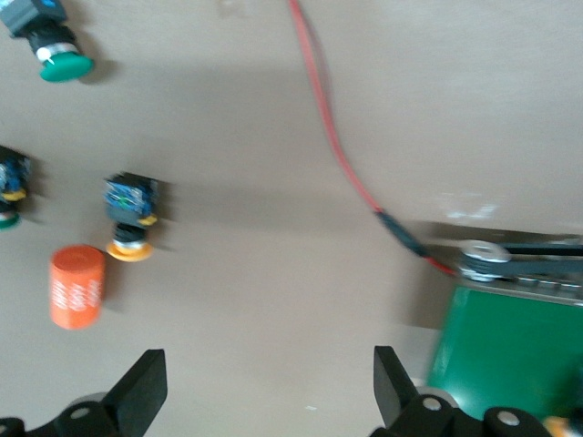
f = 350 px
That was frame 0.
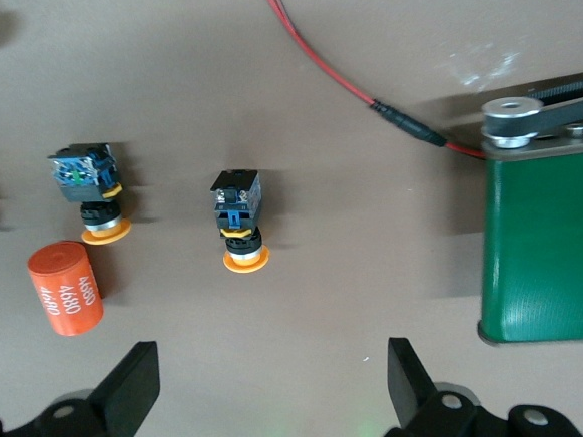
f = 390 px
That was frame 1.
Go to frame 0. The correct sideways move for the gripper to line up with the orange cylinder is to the left.
